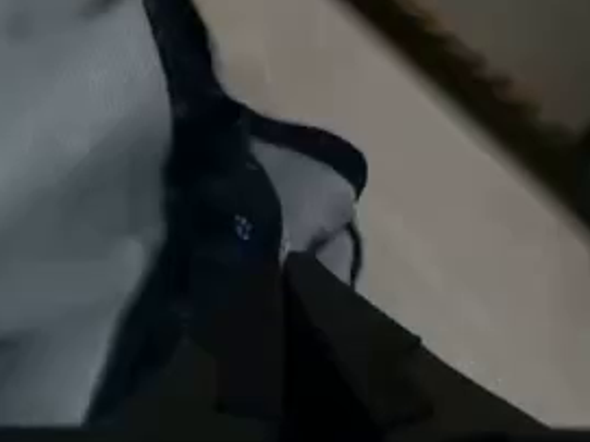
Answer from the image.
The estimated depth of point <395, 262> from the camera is 22.4 centimeters.
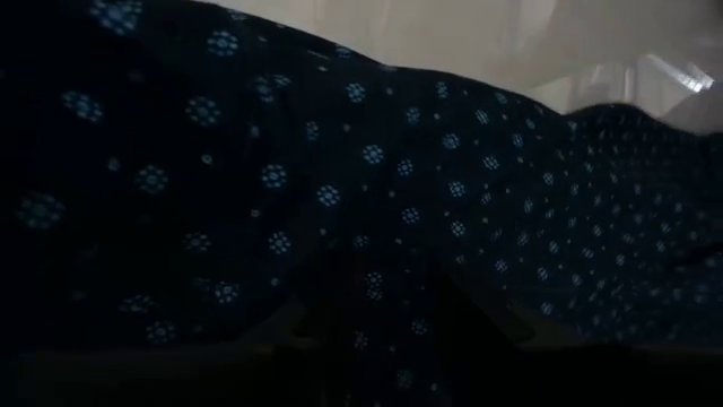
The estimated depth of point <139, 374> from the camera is 3.5 centimeters.
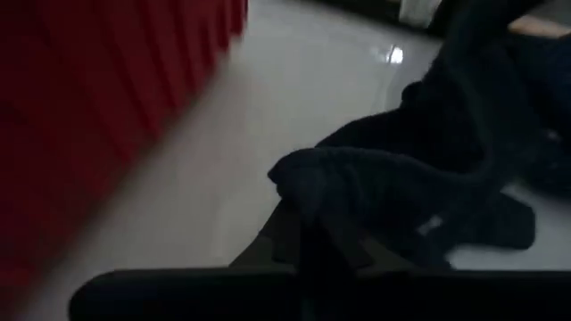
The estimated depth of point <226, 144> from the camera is 28.7 centimeters.
